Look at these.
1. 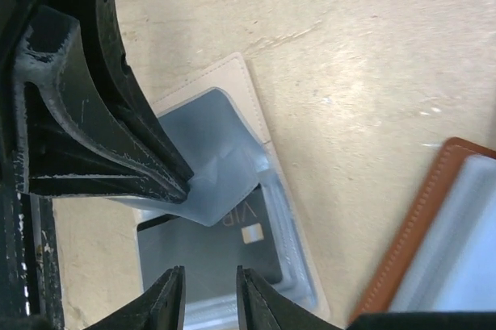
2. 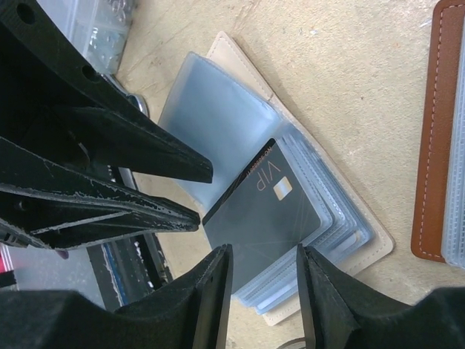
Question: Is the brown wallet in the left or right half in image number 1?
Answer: Right

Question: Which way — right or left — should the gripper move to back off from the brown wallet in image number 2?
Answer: Left

